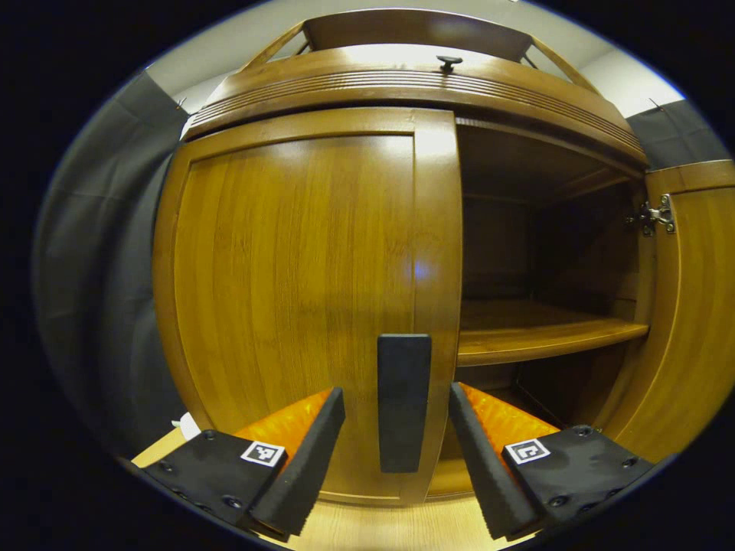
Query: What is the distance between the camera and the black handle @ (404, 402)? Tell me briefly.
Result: The black handle @ (404, 402) sits about 13.5 cm away.
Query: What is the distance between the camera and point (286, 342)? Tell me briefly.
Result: Point (286, 342) sits about 17.2 cm away.
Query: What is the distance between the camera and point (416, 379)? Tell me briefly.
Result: Point (416, 379) sits about 13.4 cm away.
